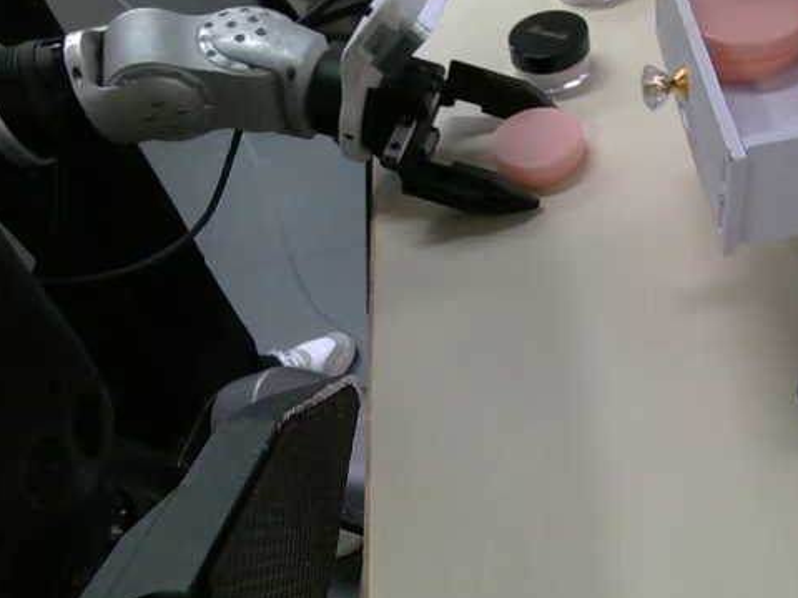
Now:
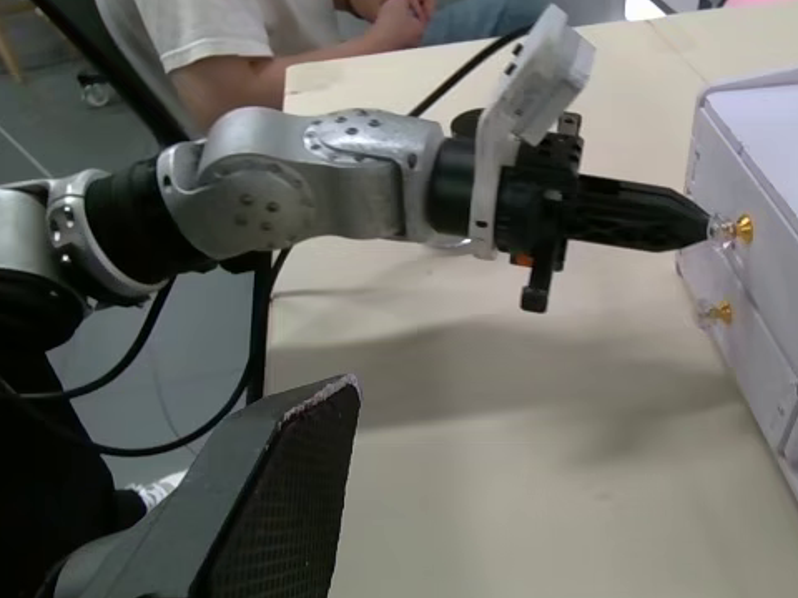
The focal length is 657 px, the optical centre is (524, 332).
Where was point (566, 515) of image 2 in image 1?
[659, 372]
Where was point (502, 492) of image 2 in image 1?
[595, 349]
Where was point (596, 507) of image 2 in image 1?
[691, 365]
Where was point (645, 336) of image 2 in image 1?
hidden
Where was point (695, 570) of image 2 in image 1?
[794, 430]
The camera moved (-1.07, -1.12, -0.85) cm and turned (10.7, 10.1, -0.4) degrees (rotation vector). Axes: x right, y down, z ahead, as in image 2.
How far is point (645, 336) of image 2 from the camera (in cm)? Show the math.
Match in image 1: hidden, so can't triangulate
Depth ≈ 38.8 cm
